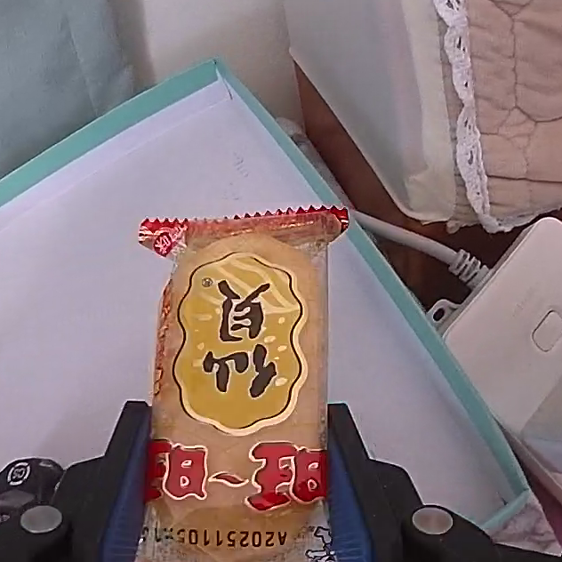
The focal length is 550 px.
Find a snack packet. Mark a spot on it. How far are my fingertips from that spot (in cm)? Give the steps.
Where the fingertips would meet: at (233, 424), depth ≈ 12.9 cm
Snack packet: at (236, 483), depth ≈ 10.2 cm
Forward = object depth - fingertip depth = 10.2 - 12.9 = -2.7 cm
Right of the fingertips ≈ 0.0 cm
Down from the fingertips ≈ 0.5 cm
Distance = sqrt(forward^2 + right^2 + down^2) = sqrt((-2.7)^2 + 0.0^2 + 0.5^2) = 2.7 cm
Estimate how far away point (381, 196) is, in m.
0.264
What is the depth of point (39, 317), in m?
0.279
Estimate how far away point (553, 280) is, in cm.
21.3
